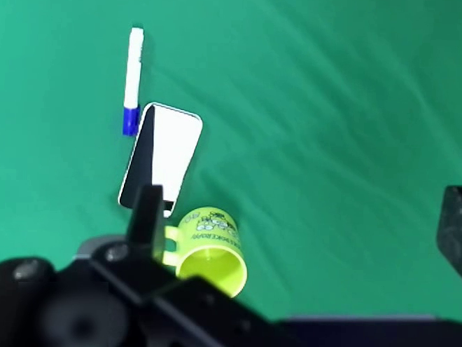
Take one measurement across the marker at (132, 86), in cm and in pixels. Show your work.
True size ≈ 13.1 cm
Opposite edges: (130, 135), (135, 27)
Size in the image = √((135 - 130)² + (135 - 27)²) = 108 px
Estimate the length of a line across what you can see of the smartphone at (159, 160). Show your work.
True size ≈ 7.3 cm
Opposite edges: (131, 152), (186, 168)
Size in the image = √((186 - 131)² + (168 - 152)²) = 57 px
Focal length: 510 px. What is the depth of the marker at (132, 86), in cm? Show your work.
Depth = focal length × true size / size in the image = 510 × 13.1 / 108 = 61.9 cm
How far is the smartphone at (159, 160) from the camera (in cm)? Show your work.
Depth = focal length × true size / size in the image = 510 × 7.3 / 57 = 65.3 cm
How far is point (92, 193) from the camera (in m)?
0.672
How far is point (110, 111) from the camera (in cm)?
63.3
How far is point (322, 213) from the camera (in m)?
0.706
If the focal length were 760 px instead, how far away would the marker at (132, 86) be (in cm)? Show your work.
Depth = focal length × true size / size in the image = 760 × 13.1 / 108 = 92.2 cm
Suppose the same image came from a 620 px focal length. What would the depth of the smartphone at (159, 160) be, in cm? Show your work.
Depth = focal length × true size / size in the image = 620 × 7.3 / 57 = 79.4 cm
